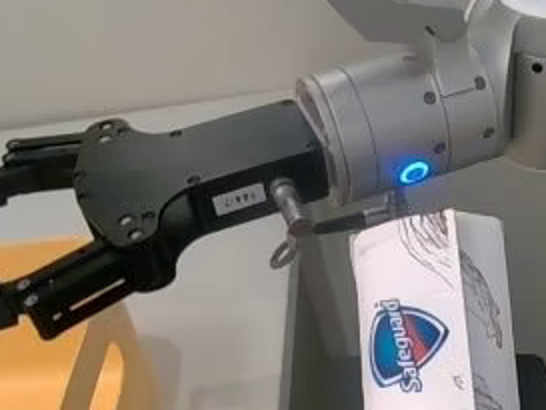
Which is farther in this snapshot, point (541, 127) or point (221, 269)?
point (221, 269)

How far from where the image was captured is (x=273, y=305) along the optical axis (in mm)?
633

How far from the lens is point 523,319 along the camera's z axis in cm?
120.8

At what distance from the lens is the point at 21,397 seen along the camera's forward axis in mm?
605

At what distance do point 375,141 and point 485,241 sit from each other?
16.3 centimetres

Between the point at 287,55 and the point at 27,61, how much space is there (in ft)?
0.956

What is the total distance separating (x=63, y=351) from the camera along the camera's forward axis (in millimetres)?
596

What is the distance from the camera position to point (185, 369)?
599mm

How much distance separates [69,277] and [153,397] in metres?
0.291

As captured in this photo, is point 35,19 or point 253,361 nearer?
point 253,361

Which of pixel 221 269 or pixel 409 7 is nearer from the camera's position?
pixel 409 7

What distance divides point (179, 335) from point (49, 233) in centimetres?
22.7

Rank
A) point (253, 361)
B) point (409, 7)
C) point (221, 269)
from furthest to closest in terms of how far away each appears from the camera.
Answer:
1. point (221, 269)
2. point (253, 361)
3. point (409, 7)

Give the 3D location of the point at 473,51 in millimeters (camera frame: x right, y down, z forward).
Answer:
(83, -64, 326)

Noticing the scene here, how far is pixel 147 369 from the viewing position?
557 millimetres

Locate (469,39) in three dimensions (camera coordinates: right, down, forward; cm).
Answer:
(8.2, -6.9, 32.8)

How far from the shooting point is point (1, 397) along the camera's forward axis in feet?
2.000

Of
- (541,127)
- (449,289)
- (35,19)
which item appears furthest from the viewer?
(35,19)

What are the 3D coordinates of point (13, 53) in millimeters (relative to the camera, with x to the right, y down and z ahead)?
(-282, -164, 954)

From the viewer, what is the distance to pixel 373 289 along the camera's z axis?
16.1 cm

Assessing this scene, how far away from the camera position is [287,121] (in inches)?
13.42

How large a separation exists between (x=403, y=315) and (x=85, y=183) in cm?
20.3

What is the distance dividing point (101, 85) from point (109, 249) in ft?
2.277
